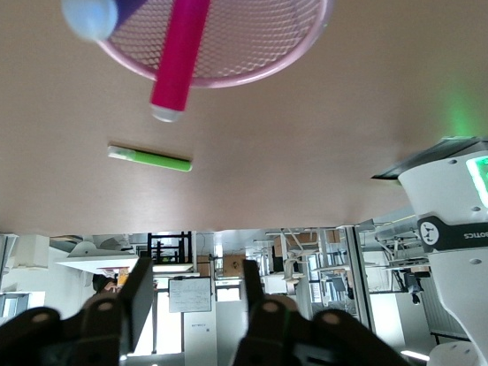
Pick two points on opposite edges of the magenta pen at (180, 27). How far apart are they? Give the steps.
True size ≈ 1.3 cm
Endpoints: (168, 25), (203, 33)
Apparent size = √((203 − 168)² + (33 − 25)²) = 36 px
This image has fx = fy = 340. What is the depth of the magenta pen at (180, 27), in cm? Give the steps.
Distance = focal length × true size / apparent size = 340 × 1.3 / 36 = 12.3 cm
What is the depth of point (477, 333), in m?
0.47
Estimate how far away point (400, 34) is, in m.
0.27
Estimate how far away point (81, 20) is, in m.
0.10
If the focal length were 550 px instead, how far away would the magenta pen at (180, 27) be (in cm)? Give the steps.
Distance = focal length × true size / apparent size = 550 × 1.3 / 36 = 19.9 cm
